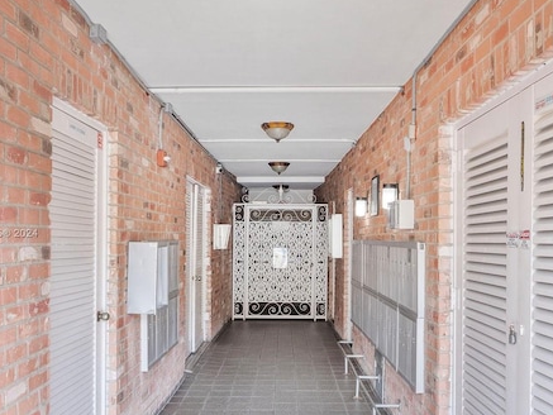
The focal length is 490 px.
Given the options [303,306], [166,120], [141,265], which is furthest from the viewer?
[303,306]

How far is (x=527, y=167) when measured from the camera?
2.01m

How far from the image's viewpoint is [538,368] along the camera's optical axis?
1.86 m

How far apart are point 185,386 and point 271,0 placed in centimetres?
371

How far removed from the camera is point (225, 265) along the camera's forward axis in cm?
831

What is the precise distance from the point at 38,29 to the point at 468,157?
218 centimetres

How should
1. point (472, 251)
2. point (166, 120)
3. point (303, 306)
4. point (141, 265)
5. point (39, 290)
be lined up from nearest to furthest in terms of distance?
1. point (39, 290)
2. point (472, 251)
3. point (141, 265)
4. point (166, 120)
5. point (303, 306)

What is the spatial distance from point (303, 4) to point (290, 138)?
3.12 metres

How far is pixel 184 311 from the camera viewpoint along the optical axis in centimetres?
503

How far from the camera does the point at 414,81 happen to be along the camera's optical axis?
11.1ft

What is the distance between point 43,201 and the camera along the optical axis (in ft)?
6.98

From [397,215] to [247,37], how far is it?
1522 millimetres

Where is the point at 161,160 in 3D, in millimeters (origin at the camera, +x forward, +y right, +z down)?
(3996, -930, -379)

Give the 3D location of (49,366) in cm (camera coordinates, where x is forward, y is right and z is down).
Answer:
(222, -104, 73)

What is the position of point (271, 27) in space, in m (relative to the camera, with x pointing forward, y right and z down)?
(2.64, -0.03, -0.95)

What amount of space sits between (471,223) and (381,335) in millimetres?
1662

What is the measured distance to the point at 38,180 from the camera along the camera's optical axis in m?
2.08

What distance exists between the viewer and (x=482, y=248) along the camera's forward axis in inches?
96.0

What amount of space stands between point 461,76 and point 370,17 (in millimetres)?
564

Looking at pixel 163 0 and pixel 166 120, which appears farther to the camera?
pixel 166 120

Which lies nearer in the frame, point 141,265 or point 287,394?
point 141,265

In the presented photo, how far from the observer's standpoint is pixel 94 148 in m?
2.96

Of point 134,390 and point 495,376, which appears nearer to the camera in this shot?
point 495,376
